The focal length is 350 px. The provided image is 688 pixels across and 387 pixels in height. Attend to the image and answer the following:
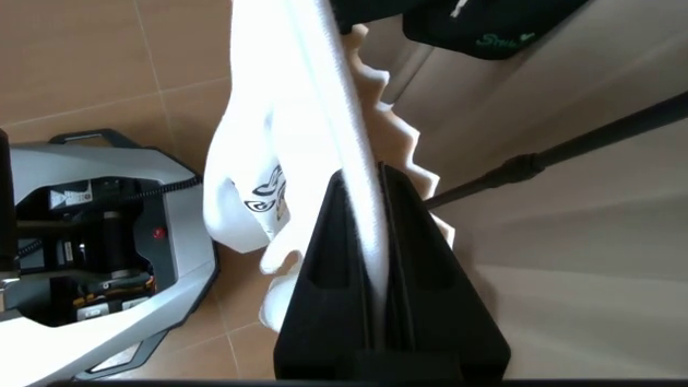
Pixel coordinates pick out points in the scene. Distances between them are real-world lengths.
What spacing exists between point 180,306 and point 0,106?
882mm

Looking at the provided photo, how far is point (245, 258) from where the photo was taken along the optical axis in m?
1.091

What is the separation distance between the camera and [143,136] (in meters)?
1.131

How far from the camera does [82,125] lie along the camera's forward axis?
1.095 metres

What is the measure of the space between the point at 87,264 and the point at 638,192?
1.165m

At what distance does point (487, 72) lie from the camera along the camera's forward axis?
2.852 ft

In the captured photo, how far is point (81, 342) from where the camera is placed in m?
0.759

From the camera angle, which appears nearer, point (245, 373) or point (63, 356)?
point (63, 356)

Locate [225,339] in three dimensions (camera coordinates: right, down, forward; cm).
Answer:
(-35.0, 43.2, 103.4)

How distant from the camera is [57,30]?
1.116 metres

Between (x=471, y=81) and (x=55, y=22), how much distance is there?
4.308ft

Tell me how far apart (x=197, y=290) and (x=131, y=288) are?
0.180 m

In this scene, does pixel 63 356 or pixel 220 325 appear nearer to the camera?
pixel 63 356

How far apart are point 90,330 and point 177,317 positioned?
180mm

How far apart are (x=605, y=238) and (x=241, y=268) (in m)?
0.918

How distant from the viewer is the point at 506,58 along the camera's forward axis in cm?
79.2

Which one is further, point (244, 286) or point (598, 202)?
point (244, 286)

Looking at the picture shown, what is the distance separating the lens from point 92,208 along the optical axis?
0.889 meters

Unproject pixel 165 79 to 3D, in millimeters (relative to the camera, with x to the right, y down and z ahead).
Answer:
(-599, -383, 1170)

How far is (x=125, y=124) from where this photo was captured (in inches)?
44.24

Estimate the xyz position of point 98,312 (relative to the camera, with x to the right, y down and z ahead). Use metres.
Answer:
(-0.575, 0.278, 0.812)
